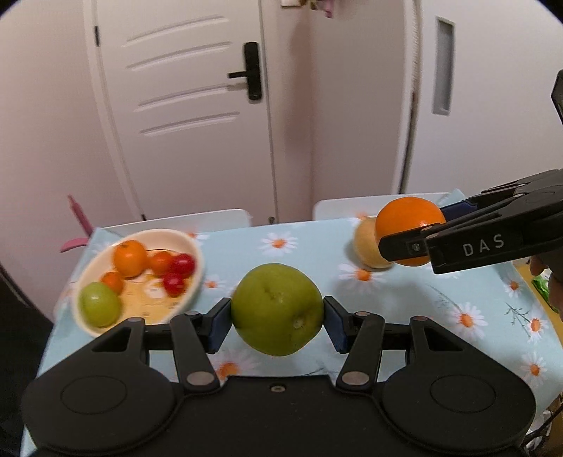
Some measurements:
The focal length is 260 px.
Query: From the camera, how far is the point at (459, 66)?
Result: Its depth is about 320mm.
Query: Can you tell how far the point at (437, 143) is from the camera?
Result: 425mm from the camera.
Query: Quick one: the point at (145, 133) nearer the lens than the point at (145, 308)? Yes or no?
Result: No
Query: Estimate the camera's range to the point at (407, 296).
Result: It's 297mm away.
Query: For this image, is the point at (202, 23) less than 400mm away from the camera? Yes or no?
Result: No
